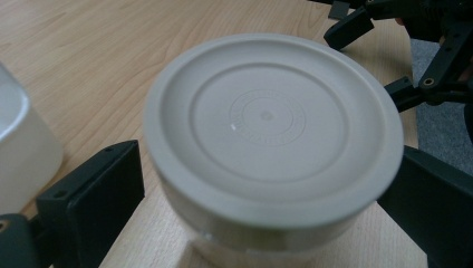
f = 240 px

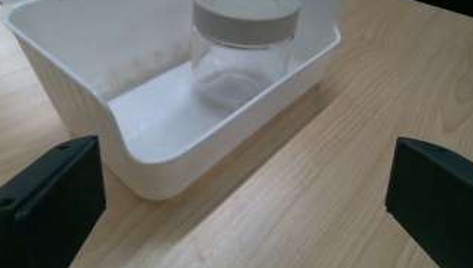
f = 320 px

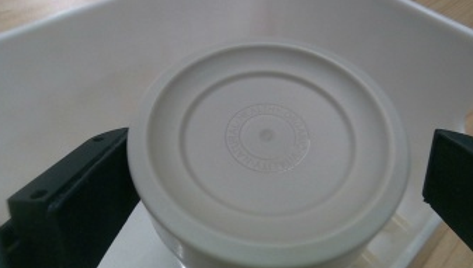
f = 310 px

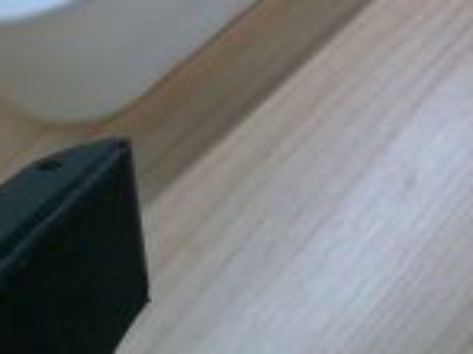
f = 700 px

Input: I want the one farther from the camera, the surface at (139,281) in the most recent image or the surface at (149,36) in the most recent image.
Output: the surface at (149,36) in the most recent image
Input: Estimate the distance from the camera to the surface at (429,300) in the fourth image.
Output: 0.159 metres
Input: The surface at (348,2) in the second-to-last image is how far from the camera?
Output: 0.141 metres
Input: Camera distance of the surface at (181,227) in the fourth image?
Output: 0.181 metres
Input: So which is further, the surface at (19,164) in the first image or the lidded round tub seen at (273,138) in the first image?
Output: the surface at (19,164) in the first image
